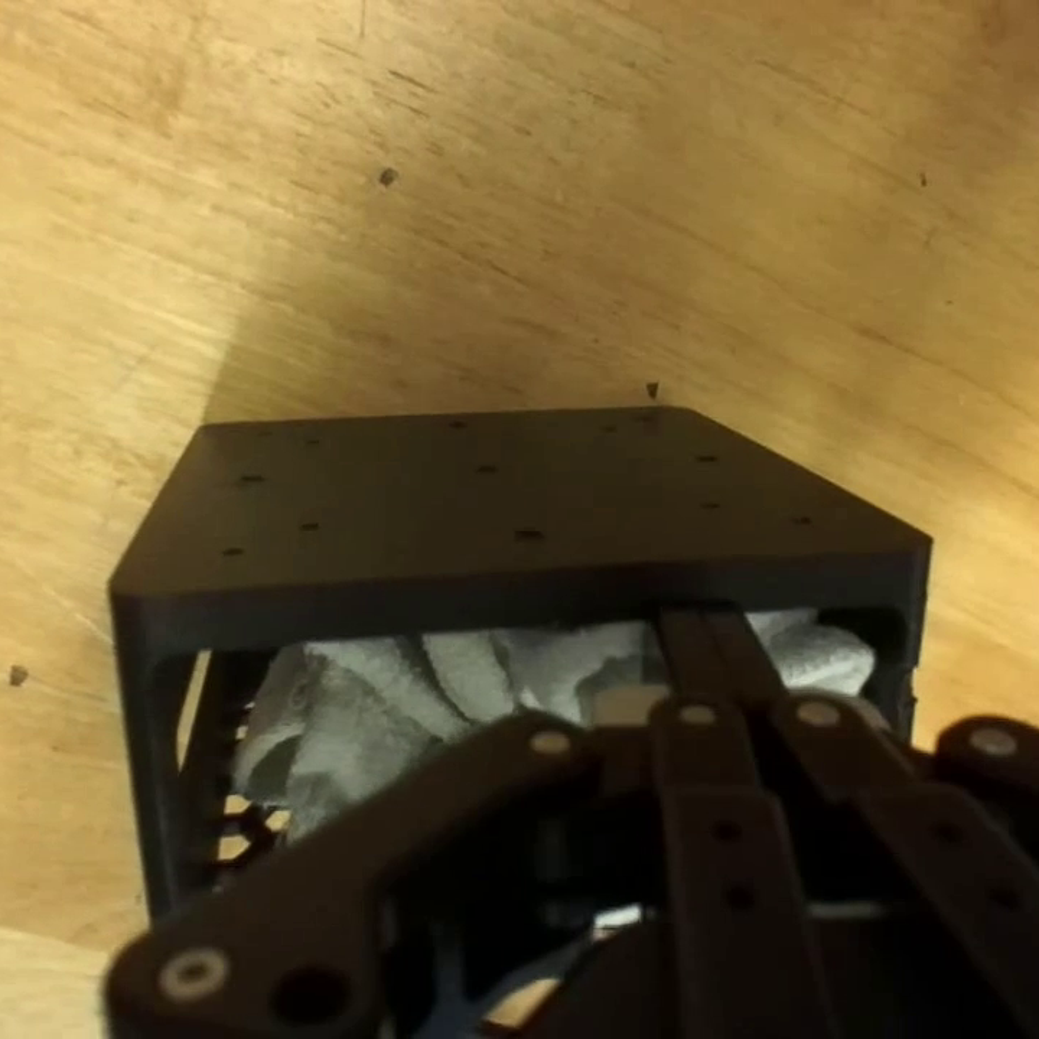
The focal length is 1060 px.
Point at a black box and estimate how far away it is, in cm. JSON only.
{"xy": [501, 498], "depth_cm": 20.5}
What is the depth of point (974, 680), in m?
0.347
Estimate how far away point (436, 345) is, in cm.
28.8
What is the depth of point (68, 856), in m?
0.312
